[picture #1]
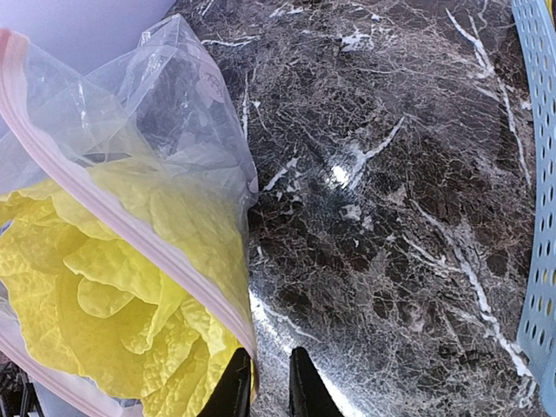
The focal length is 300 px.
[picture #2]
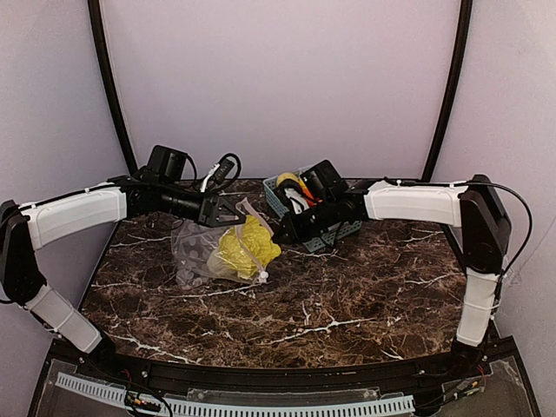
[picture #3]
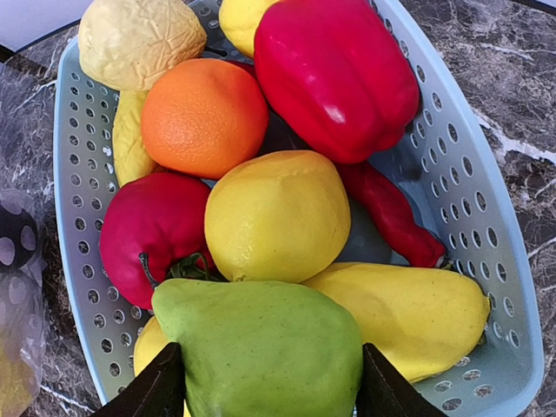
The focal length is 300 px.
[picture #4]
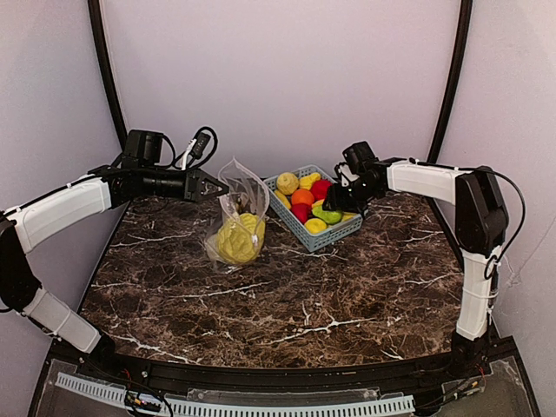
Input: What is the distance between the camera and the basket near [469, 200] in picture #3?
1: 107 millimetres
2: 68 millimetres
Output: 1
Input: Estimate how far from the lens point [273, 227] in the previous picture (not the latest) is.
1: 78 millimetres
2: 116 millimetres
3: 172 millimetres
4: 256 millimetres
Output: 2
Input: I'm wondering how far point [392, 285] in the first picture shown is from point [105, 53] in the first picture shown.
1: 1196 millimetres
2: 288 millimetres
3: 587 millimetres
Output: 3
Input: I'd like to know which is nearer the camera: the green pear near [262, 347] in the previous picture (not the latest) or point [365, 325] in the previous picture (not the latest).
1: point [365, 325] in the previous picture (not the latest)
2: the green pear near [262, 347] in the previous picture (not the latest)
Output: 2
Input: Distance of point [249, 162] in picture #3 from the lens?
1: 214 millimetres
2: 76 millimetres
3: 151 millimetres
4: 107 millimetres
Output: 3
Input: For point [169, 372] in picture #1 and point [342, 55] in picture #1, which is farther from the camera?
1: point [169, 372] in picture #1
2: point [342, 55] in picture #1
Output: 2
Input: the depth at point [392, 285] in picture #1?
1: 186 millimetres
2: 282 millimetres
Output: 1
